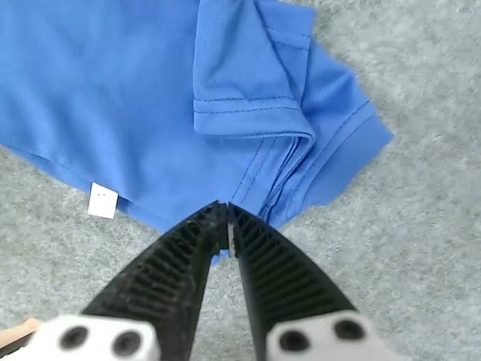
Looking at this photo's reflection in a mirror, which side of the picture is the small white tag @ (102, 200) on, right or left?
right
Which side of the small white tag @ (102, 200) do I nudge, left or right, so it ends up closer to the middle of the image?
left
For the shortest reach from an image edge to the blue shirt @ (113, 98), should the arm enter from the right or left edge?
left
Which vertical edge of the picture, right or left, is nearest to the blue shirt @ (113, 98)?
left
